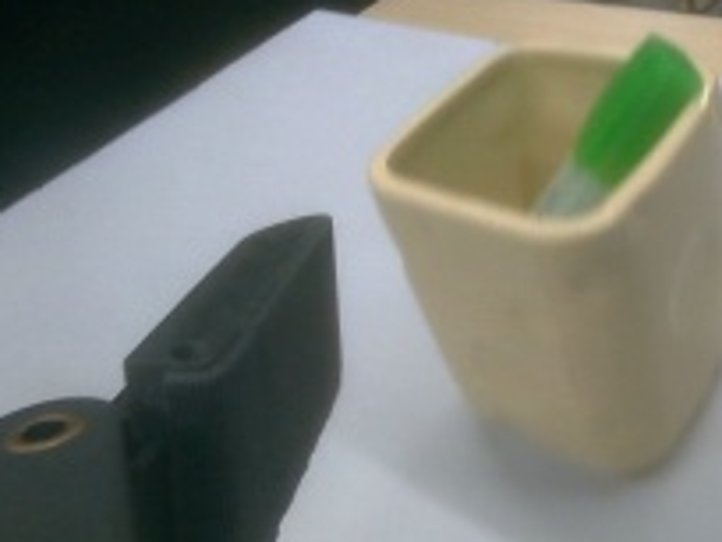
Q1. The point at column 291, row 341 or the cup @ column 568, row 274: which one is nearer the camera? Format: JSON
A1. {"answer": "point at column 291, row 341"}

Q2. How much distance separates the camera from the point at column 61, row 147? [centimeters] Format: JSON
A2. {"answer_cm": 130.6}

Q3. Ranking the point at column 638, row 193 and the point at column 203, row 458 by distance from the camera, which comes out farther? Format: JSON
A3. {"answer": "point at column 638, row 193"}

